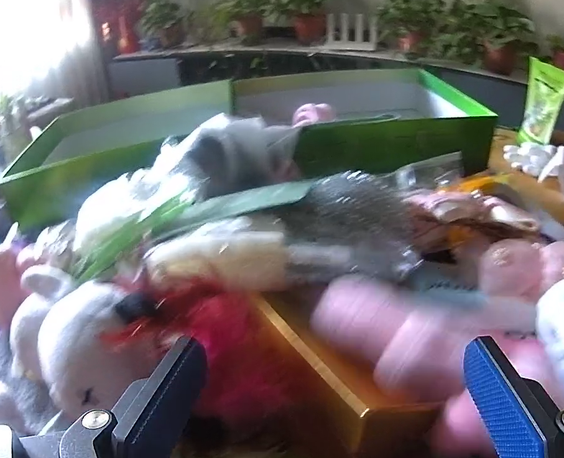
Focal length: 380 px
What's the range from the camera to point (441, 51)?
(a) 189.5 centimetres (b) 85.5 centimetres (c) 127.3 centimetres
c
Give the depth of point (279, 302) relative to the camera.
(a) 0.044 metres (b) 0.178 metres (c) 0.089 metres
b
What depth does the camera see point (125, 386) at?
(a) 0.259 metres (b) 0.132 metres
b
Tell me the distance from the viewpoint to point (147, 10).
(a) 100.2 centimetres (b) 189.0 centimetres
b
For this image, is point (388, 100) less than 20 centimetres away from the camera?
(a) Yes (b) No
b
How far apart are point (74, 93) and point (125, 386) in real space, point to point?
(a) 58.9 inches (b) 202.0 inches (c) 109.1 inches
c
